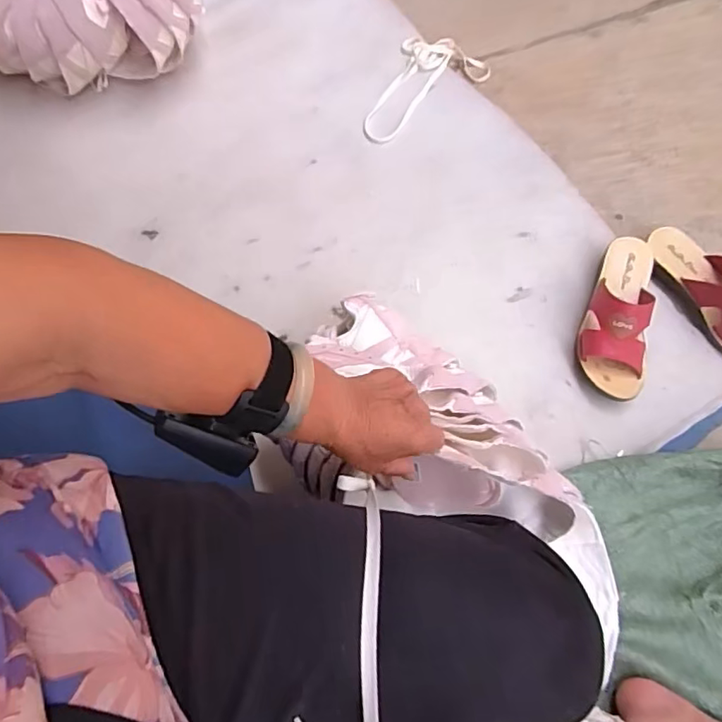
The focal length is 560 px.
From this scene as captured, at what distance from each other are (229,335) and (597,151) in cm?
77.9

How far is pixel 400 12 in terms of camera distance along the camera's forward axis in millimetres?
978

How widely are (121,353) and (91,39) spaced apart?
795 mm

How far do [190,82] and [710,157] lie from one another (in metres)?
0.854

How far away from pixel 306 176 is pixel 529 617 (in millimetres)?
745

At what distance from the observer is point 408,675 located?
0.304 m

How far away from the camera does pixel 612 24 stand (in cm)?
96.2

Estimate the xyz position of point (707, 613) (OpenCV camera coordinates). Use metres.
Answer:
(0.402, 0.292, 0.649)

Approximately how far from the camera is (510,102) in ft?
3.038

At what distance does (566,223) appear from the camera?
0.825 m

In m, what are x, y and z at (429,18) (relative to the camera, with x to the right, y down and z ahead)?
(0.117, -0.587, 0.961)

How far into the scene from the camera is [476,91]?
3.043 ft

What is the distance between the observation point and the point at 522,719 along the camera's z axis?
1.006ft

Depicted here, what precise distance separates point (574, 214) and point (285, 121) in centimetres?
49.0

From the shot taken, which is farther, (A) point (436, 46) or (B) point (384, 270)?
(A) point (436, 46)

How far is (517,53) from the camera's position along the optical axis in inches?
37.48

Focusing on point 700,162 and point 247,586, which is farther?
point 700,162

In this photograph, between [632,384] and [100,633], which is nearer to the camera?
[100,633]

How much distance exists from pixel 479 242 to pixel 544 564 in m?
0.576

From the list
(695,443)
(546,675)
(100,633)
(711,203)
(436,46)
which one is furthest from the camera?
(436,46)

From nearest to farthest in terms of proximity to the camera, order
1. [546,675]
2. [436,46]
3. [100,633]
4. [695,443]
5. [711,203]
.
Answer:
[100,633]
[546,675]
[695,443]
[711,203]
[436,46]

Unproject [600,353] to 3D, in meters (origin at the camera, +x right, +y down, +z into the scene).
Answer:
(0.306, -0.009, 0.717)

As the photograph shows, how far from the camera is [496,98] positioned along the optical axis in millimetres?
928
